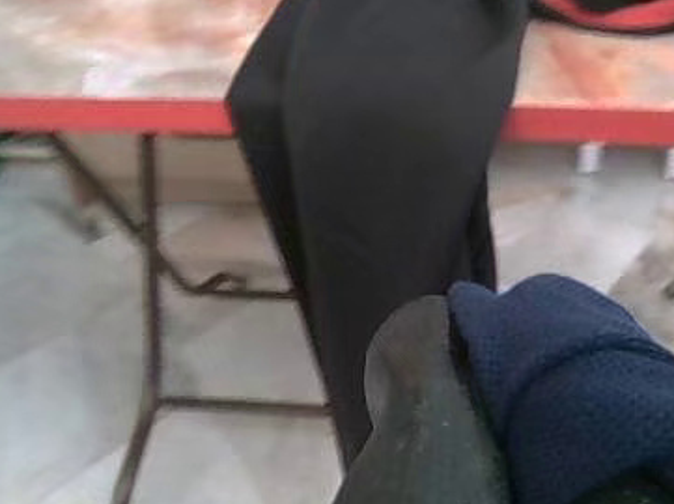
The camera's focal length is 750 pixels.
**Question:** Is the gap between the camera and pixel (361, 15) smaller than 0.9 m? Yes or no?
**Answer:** Yes.

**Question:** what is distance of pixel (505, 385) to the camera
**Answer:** About 67 mm.

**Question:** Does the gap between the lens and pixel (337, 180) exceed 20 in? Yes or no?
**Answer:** No.

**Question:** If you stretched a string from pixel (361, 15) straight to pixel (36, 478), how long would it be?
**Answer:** About 950 mm.

